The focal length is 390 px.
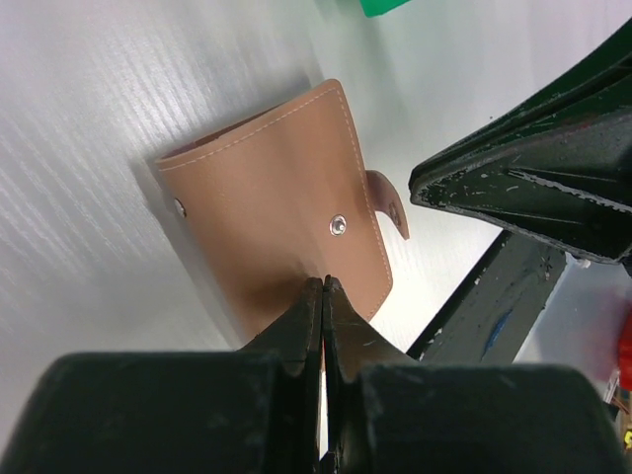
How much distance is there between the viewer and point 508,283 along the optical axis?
32.2 cm

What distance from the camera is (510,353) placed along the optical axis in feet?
1.129

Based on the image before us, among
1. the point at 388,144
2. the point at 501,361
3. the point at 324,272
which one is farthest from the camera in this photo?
the point at 388,144

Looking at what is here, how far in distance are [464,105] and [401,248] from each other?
104 millimetres

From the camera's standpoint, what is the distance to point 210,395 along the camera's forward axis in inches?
1.26

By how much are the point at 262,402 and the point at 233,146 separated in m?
0.102

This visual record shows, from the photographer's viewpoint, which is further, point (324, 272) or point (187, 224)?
point (324, 272)

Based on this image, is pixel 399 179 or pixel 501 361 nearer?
pixel 501 361

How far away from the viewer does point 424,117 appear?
0.219 metres

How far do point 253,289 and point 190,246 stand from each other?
0.090 feet

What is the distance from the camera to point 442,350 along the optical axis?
268mm

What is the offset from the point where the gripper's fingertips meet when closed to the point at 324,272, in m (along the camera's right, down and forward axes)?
(0.000, -0.005, 0.009)

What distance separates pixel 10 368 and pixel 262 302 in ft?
0.247

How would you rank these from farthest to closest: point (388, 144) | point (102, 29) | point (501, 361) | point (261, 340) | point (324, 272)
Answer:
point (388, 144) > point (324, 272) > point (102, 29) > point (261, 340) > point (501, 361)

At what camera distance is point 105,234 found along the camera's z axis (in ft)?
0.389

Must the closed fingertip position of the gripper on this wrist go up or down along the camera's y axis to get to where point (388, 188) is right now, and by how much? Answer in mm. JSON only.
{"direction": "up", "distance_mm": 40}

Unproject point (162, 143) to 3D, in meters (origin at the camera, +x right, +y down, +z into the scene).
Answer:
(-0.052, -0.031, 0.126)

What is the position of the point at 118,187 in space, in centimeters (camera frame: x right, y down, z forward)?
(-6.3, -1.6, 11.9)

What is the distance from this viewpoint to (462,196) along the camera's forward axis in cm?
15.1

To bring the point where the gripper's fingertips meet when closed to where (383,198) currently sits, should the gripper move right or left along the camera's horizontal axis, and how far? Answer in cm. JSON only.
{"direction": "right", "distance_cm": 2.6}

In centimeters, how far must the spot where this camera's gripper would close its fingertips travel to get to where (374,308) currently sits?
4.9

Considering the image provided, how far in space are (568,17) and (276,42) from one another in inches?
12.78

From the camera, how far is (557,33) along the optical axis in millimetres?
327

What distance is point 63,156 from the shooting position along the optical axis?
10.8cm

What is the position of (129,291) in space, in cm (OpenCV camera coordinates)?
(-6.3, 1.8, 12.6)

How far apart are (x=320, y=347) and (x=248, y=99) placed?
10.0 centimetres
